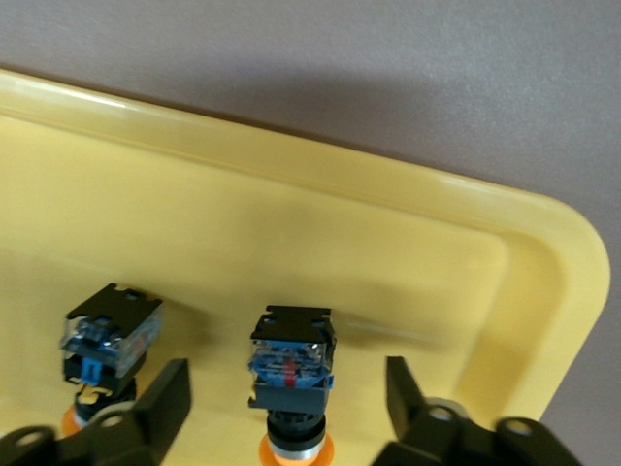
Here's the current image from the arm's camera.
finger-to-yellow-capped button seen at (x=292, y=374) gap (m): 0.003
